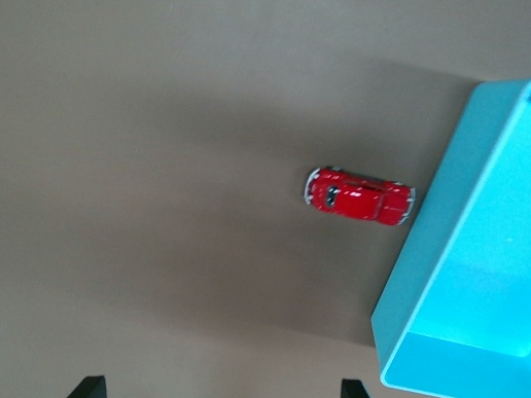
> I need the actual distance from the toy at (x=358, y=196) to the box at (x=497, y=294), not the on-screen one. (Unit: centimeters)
23 cm.
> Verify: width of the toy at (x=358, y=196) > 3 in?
No.
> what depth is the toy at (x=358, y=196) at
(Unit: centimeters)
41 cm.
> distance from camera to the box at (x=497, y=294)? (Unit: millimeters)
485 mm.
